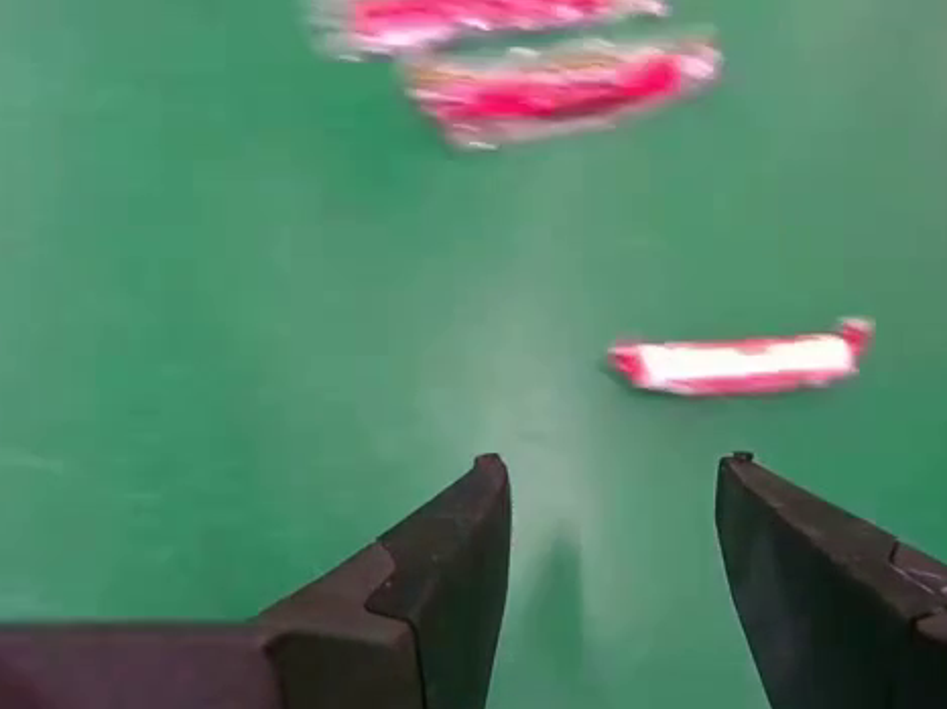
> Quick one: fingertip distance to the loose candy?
about 87 millimeters
